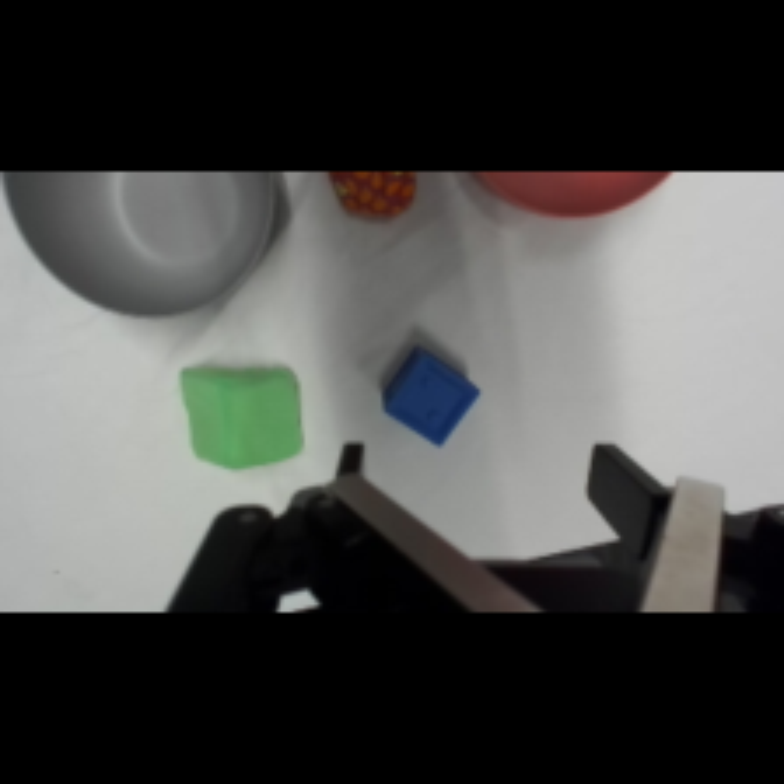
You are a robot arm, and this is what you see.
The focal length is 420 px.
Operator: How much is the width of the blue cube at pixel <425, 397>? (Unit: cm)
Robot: Roughly 6.1 cm.
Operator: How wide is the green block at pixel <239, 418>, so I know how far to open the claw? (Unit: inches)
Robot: Roughly 3.5 in.
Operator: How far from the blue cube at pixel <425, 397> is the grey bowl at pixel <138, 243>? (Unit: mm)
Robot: Roughly 261 mm.
